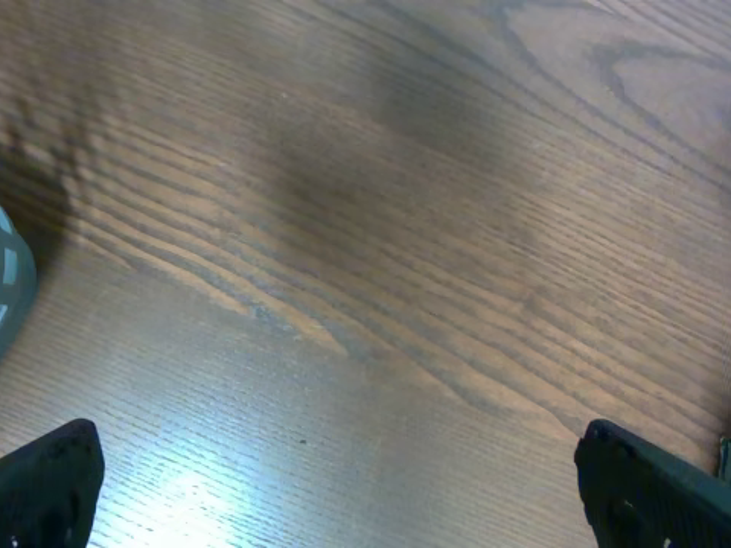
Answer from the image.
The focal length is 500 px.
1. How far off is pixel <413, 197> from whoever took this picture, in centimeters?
around 31.3 cm
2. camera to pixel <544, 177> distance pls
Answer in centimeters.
around 32.9 cm
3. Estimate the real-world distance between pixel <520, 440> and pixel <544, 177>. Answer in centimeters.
around 16.7 cm
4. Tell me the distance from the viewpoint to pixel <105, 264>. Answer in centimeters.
around 27.7 cm
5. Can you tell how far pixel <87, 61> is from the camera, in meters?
around 0.291 m
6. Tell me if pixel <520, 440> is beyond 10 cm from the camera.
yes
